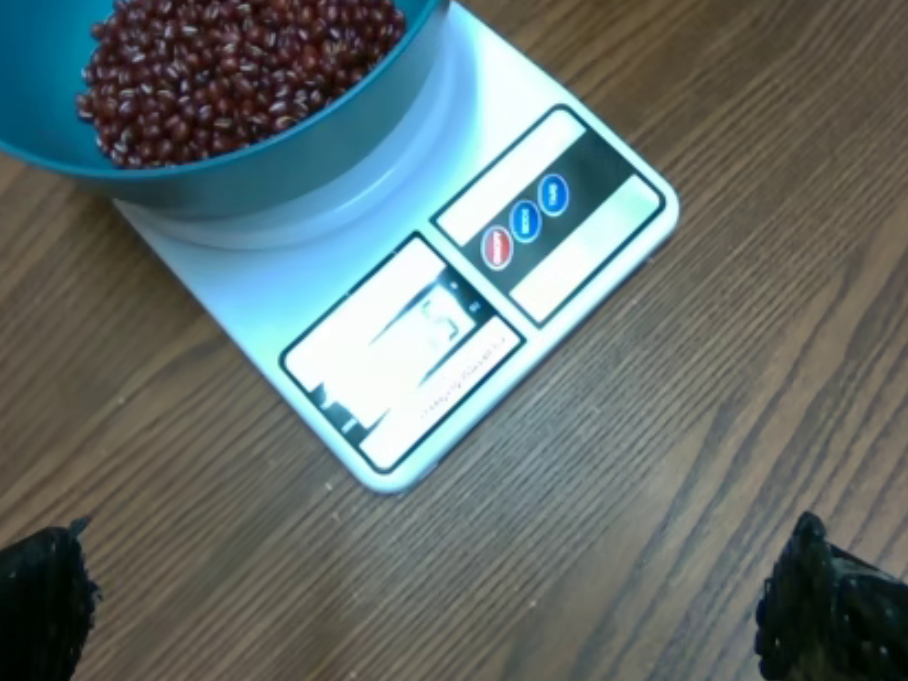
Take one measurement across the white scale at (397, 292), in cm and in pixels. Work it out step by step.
Actual span ≈ 15.1 cm
Opposite edges: (251, 359), (557, 82)
Span in pixels = √((557 - 251)² + (359 - 82)²) = 413 px
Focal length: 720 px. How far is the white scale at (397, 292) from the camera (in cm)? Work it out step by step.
Depth = focal length × actual span / span in pixels = 720 × 15.1 / 413 = 26.3 cm
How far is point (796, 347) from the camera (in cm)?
25.4
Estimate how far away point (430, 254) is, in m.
0.255
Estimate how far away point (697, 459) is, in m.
0.245
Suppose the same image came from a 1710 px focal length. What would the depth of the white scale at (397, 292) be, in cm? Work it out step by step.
Depth = focal length × actual span / span in pixels = 1710 × 15.1 / 413 = 62.5 cm
